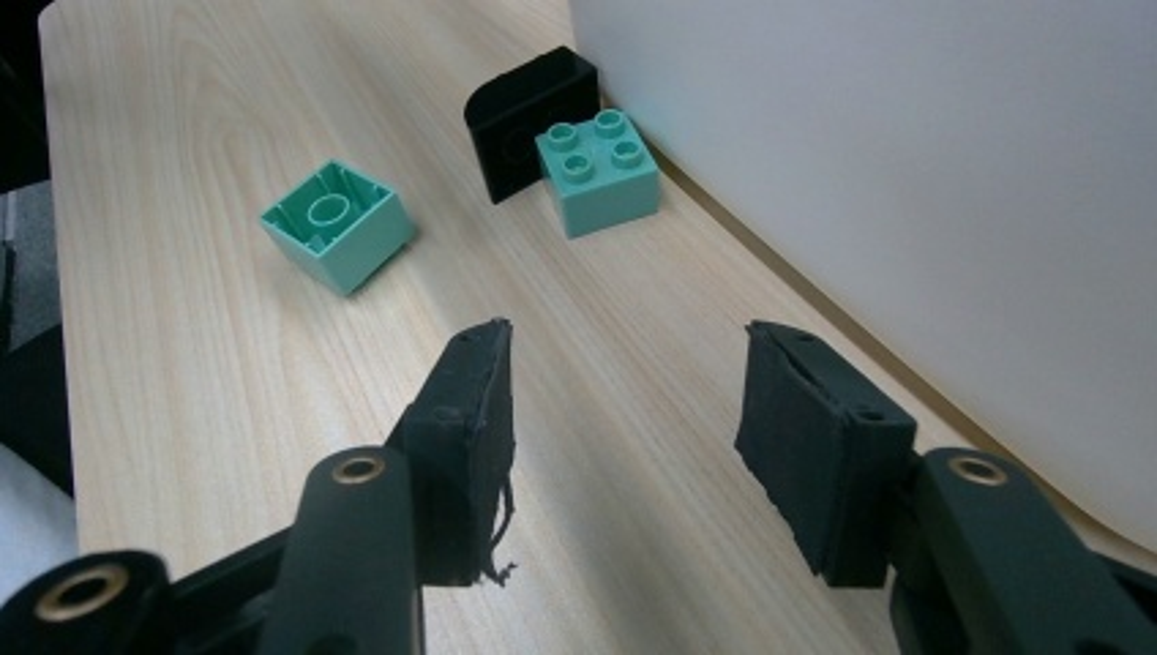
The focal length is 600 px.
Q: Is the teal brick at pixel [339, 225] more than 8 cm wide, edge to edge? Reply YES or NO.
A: NO.
